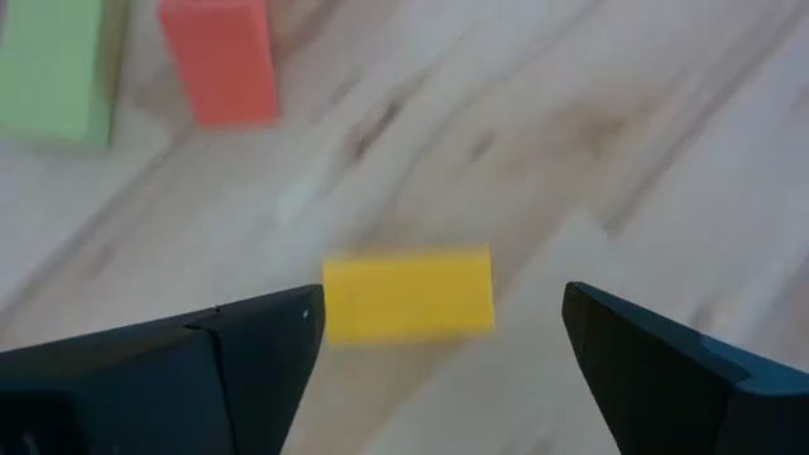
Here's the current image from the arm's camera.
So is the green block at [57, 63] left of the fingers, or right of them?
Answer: For the green block at [57, 63], it's left.
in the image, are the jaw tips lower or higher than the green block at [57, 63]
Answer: The jaw tips are lower in the image.
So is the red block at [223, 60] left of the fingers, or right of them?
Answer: For the red block at [223, 60], it's left.
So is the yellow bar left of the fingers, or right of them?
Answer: For the yellow bar, it's left.
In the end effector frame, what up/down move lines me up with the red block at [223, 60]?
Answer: Move 6.3 centimeters up.
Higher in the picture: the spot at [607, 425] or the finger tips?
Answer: The finger tips are higher in the picture.
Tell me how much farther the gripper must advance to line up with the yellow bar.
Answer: 3.3 centimeters from the fingertips.
